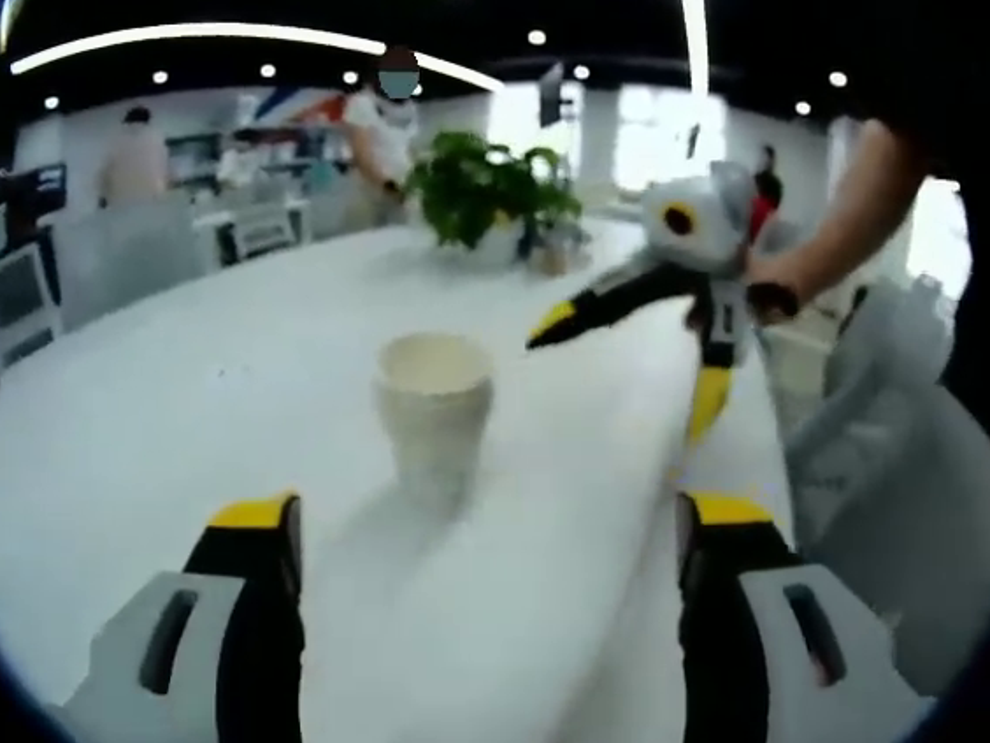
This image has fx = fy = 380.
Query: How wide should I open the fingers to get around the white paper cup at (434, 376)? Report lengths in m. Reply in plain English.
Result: From the image, the width of the white paper cup at (434, 376) is estimated at 0.060 meters.
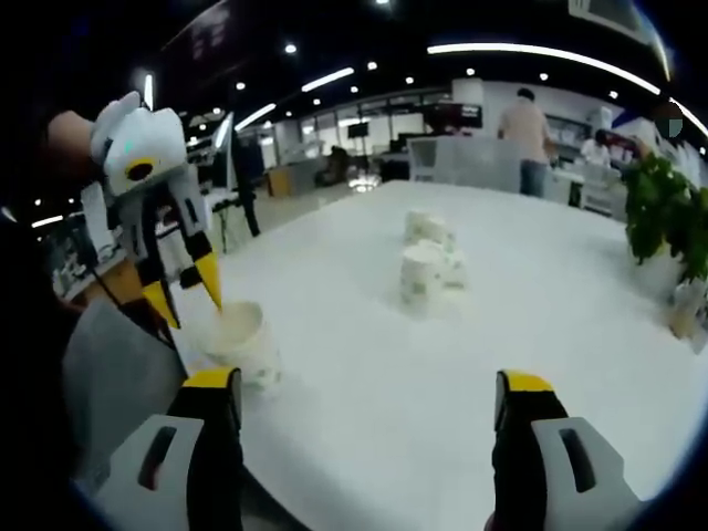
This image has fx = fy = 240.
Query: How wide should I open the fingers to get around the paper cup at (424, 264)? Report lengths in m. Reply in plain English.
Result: From the image, the width of the paper cup at (424, 264) is estimated at 0.054 meters.
